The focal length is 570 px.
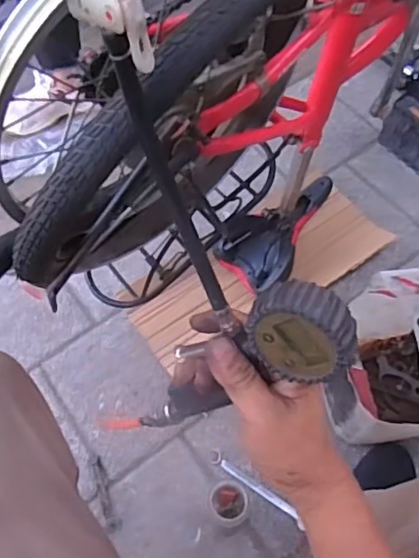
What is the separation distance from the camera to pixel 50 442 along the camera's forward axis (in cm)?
56.3

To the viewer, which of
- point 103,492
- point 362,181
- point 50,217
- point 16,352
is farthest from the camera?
point 362,181

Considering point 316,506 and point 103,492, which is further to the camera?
point 103,492

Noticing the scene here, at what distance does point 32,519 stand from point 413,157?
1.009m

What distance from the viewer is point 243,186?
0.748 m

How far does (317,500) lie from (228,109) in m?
0.334

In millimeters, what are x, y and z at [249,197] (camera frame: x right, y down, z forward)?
(52, -108, 750)

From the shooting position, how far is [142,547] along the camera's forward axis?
2.900 feet

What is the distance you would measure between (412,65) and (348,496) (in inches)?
39.02

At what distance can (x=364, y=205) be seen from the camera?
1189 millimetres

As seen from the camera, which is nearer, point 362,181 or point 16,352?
point 16,352

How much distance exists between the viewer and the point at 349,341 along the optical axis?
14.89 inches

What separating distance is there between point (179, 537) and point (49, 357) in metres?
0.376

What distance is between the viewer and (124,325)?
104.3 cm

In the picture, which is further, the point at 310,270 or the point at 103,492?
the point at 310,270

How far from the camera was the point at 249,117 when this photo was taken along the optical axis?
710 mm

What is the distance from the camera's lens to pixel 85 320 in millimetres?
1069

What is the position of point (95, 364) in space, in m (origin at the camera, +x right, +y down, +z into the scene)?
(-0.202, 0.150, 1.019)

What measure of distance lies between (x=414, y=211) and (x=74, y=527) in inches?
35.66

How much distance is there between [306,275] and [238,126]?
1.422ft

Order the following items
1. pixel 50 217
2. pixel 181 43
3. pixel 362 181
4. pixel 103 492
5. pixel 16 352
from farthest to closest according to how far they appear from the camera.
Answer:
pixel 362 181
pixel 16 352
pixel 103 492
pixel 50 217
pixel 181 43

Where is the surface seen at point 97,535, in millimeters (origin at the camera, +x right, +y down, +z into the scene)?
(-100, 229, 522)

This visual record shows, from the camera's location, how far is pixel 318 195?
1.075 m
